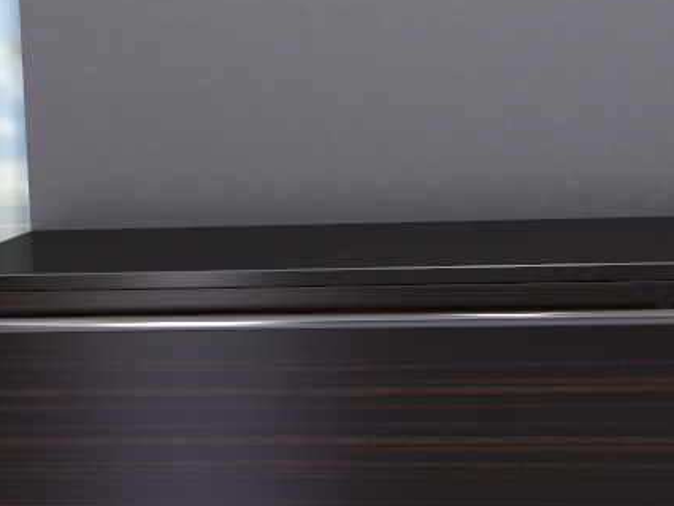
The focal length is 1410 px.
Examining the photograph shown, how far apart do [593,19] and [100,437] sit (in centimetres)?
98

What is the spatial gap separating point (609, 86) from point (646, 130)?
0.09 m

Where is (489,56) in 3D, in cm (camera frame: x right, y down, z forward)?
(24, -31, 221)

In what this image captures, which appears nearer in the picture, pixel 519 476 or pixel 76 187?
pixel 519 476

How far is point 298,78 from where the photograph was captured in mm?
2255

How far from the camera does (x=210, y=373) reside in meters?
1.85

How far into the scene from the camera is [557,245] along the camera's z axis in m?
1.94

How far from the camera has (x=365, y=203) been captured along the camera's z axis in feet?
7.45

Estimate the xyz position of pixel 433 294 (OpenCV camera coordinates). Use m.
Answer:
(0.12, 0.05, 1.80)

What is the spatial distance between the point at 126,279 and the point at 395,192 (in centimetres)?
57

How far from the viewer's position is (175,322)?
5.90 ft

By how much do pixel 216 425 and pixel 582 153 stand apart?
75 centimetres

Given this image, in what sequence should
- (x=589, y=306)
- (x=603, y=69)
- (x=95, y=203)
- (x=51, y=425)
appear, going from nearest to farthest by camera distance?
(x=589, y=306)
(x=51, y=425)
(x=603, y=69)
(x=95, y=203)

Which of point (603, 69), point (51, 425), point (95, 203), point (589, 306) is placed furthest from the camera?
point (95, 203)

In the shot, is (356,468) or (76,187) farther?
(76,187)

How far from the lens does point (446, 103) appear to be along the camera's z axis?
2231 millimetres

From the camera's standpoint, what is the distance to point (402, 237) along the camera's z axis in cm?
209

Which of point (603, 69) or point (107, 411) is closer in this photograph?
point (107, 411)

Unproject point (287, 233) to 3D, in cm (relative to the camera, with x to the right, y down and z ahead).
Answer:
(-8, -3, 218)

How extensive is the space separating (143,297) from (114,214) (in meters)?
0.51

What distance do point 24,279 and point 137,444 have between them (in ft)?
0.86

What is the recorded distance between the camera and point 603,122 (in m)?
2.20

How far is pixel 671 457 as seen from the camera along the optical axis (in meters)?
1.79
